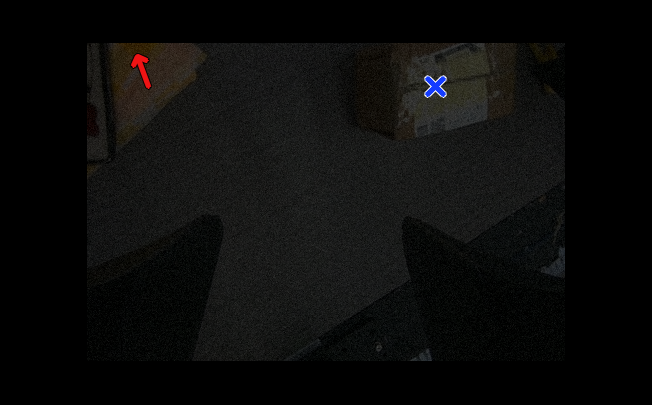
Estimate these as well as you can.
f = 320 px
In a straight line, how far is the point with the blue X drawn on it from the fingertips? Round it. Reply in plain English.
It's 17 centimeters.

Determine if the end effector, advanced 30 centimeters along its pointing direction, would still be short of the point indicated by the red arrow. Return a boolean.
False

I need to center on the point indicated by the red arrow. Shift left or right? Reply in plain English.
My answer: left.

